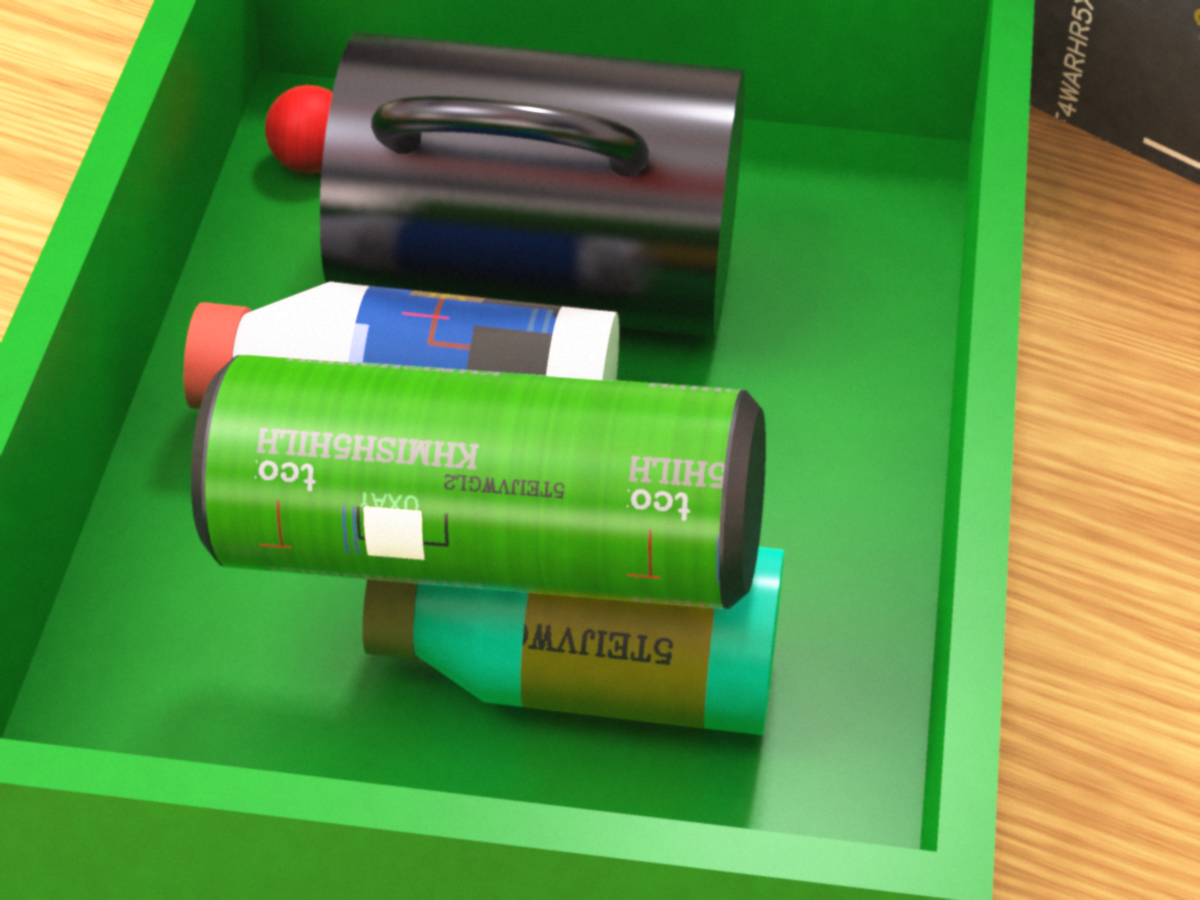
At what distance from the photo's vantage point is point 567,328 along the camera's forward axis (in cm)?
77.6

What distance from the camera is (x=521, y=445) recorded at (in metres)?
0.669

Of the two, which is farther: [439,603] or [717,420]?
[439,603]

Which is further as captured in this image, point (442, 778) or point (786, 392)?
point (786, 392)

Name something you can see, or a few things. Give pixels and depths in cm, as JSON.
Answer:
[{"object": "can", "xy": [481, 479], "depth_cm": 66.8}, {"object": "bottle", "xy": [591, 649], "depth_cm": 70.7}]

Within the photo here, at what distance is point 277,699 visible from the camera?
740mm

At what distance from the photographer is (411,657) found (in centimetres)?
72.9

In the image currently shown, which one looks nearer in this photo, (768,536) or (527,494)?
(527,494)

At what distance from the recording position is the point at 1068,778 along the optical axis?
730 millimetres

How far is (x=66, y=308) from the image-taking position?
0.745 meters

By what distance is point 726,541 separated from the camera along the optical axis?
662 millimetres

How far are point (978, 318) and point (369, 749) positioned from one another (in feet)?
0.638

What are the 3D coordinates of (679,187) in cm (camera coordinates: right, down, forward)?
(2.2, -7.3, 79.5)

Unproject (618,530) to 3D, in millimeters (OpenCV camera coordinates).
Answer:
(4, 19, 665)

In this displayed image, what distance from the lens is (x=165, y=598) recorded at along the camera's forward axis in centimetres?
76.6

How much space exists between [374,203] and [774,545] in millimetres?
149

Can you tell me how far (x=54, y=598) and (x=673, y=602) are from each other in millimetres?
184

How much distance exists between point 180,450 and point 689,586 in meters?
0.199
